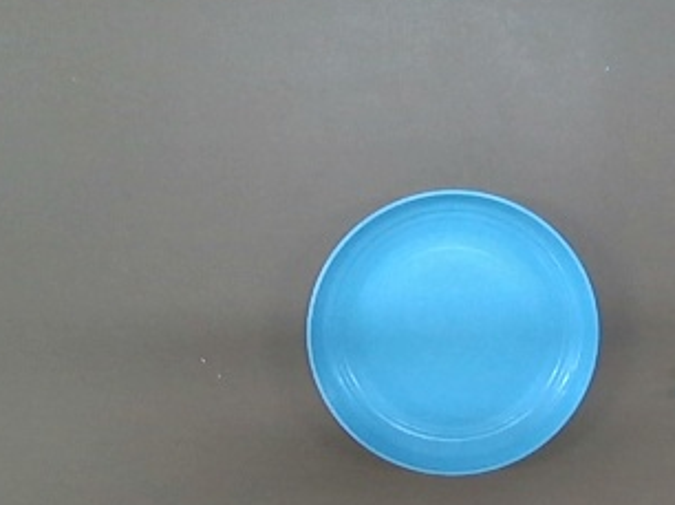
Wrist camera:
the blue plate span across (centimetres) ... 19
